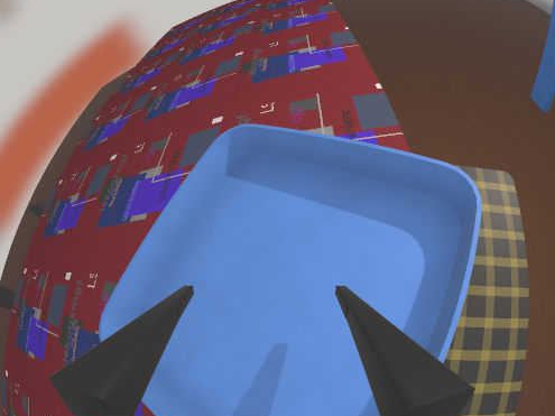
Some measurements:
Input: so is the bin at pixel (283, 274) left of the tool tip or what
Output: No
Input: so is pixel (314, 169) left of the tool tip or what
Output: No
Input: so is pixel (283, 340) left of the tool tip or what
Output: No
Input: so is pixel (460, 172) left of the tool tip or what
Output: No
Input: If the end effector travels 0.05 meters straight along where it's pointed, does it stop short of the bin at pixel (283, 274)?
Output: Yes
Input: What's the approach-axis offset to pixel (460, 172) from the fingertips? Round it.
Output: 0.03 meters
